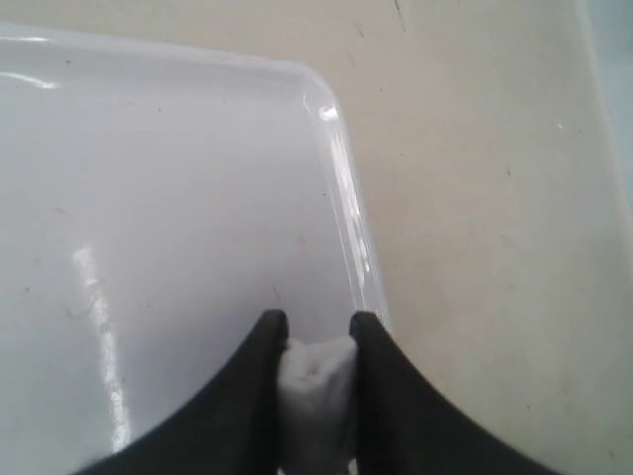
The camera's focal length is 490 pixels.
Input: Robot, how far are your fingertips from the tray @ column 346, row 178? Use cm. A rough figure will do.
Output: 17
